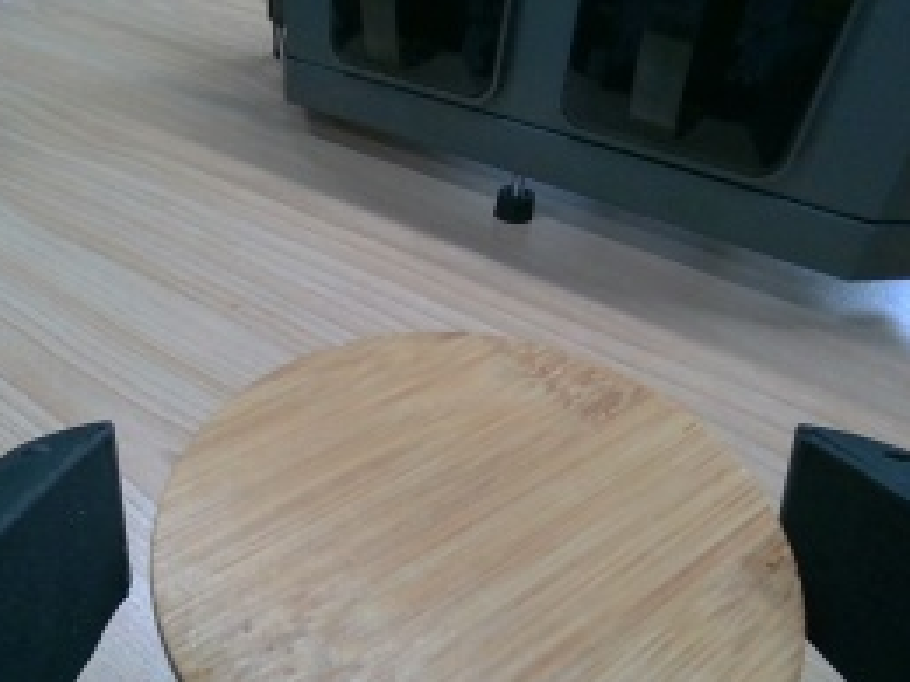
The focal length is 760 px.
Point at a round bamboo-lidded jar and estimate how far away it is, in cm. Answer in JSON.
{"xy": [474, 564], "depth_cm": 7.9}
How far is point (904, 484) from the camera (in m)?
0.08
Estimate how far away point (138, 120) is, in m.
0.38
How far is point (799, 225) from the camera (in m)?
0.25
